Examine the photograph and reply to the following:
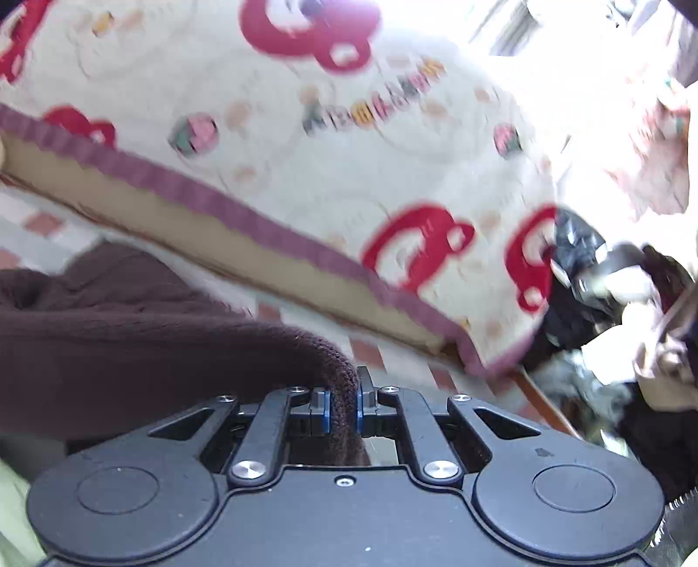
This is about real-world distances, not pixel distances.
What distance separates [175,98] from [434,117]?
0.392m

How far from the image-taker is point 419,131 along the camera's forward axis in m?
0.447

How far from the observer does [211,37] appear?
0.318 m

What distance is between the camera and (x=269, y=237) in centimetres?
51.2

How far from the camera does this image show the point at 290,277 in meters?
0.565

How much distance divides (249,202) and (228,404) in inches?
17.37

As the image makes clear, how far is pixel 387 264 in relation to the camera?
566 mm

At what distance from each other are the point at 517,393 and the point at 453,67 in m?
0.690

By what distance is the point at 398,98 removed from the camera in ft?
1.361

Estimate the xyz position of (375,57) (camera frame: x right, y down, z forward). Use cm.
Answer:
(4.9, -35.6, 37.7)

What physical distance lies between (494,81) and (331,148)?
1.019 feet

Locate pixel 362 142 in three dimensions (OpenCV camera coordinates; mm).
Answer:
(30, -237, 446)

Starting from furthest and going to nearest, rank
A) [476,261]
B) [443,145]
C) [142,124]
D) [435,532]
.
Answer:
[476,261] > [443,145] > [142,124] > [435,532]

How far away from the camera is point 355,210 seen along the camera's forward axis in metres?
0.505

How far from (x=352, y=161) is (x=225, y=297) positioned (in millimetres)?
285

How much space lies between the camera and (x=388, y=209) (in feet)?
1.676

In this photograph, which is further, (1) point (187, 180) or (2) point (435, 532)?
(1) point (187, 180)

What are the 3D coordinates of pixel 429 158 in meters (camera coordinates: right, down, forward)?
(0.139, -0.227, 0.472)

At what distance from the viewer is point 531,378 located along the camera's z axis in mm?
665

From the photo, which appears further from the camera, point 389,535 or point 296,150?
point 296,150

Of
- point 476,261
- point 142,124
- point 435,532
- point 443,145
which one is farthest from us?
point 476,261

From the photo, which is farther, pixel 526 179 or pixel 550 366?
pixel 550 366

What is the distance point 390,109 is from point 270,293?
36.5 centimetres
